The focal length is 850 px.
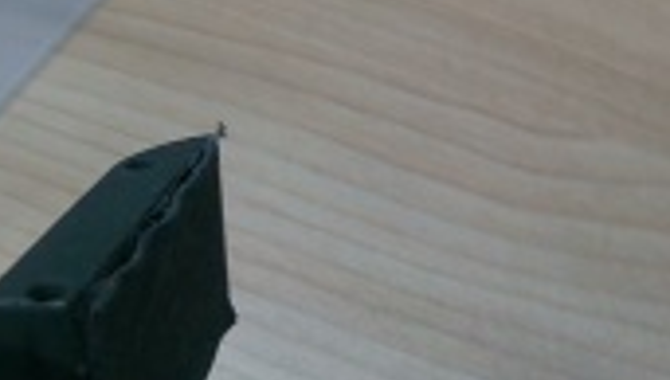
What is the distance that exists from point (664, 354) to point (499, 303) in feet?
0.098

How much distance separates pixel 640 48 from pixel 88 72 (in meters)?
0.122

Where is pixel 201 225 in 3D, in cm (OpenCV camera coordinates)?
(-1.4, 0.4, 9.2)

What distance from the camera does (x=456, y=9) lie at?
0.634 feet

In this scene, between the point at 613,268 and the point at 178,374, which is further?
the point at 613,268

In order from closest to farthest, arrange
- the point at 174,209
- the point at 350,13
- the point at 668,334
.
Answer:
the point at 174,209 → the point at 668,334 → the point at 350,13

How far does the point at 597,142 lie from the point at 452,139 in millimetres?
30

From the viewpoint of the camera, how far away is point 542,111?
0.573 feet

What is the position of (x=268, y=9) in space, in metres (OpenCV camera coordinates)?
(-0.015, -0.042, 0.199)

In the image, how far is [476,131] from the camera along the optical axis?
174mm

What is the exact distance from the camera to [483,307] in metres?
0.152

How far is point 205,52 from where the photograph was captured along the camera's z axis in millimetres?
193

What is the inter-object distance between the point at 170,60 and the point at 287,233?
5.4cm

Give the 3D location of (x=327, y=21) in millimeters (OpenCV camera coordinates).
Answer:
(-1, -39, 195)

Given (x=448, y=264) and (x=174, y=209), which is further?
(x=448, y=264)

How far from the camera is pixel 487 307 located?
152mm

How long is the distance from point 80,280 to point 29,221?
0.109m

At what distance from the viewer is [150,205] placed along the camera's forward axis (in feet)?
0.272

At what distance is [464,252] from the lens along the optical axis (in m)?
0.159

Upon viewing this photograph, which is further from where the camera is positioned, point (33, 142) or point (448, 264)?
point (33, 142)

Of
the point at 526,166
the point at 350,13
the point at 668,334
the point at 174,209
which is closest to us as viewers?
the point at 174,209

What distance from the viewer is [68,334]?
6.7 centimetres
